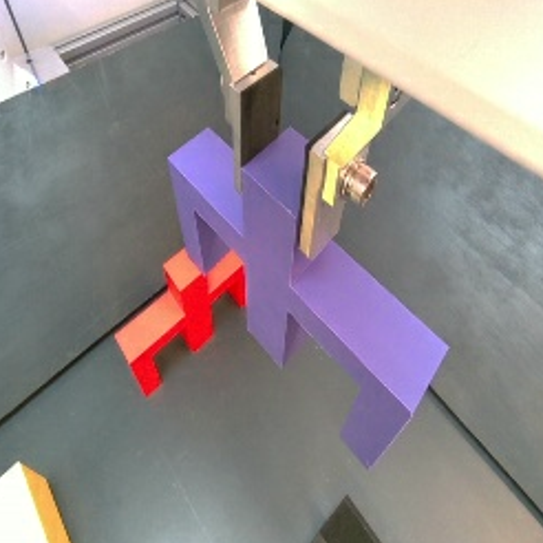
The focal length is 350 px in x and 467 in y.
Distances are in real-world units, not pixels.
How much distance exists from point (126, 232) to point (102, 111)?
10.5 centimetres

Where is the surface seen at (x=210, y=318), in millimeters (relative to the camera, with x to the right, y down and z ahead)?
(-69, 41, 393)

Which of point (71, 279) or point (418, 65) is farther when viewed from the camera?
point (71, 279)

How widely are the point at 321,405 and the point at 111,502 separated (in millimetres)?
226

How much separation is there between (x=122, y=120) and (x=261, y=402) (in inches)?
11.38

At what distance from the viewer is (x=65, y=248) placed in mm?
369

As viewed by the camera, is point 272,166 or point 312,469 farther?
point 312,469

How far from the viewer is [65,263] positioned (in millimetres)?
369

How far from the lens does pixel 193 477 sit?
13.52 inches

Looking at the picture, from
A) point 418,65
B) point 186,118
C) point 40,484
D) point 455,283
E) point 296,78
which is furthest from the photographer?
point 296,78

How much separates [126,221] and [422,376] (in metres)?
0.355

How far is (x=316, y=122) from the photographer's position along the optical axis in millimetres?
458

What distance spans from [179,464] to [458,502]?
283mm

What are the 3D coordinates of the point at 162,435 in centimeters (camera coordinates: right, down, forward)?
(-11.5, 13.0, 36.0)

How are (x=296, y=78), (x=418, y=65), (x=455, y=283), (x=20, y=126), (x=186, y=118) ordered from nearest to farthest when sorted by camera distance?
(x=418, y=65)
(x=20, y=126)
(x=455, y=283)
(x=186, y=118)
(x=296, y=78)

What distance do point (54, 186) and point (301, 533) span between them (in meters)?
0.366

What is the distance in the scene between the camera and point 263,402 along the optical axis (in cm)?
38.3

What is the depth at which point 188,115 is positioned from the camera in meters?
0.435

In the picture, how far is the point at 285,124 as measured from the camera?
47.8 centimetres

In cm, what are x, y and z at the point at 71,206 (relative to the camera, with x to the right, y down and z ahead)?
(-21.8, -5.3, 37.0)

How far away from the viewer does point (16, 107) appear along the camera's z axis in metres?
0.336

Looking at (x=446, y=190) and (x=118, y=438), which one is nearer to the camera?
(x=118, y=438)

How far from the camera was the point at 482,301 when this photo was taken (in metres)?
0.374
